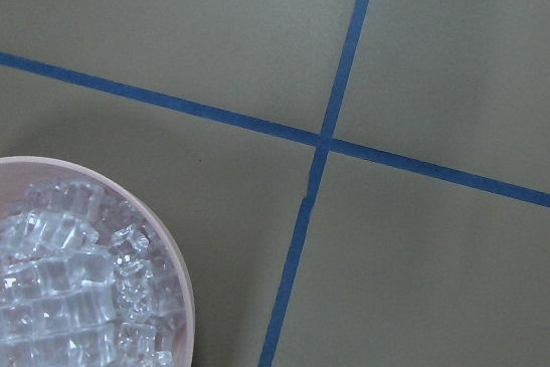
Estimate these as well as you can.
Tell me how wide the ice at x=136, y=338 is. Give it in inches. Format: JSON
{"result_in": 0.9}
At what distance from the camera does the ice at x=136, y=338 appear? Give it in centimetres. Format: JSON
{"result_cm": 30.3}
